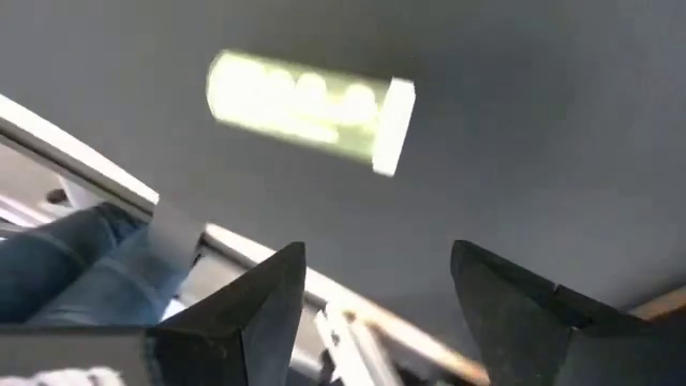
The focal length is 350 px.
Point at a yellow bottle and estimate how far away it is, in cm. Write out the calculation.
Location: (311, 107)
Endpoints: (207, 80), (406, 130)
Size in the image = sqrt((406 - 207)^2 + (130 - 80)^2) = 205 px
True size: about 7.2 cm
Distance = focal length * true size / size in the image = 350 * 7.2 / 205 = 12.3 cm
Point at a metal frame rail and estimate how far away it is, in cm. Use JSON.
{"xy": [74, 150], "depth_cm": 16.4}
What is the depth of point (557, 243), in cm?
14.0
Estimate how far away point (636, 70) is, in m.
0.098
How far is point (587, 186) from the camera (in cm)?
12.2
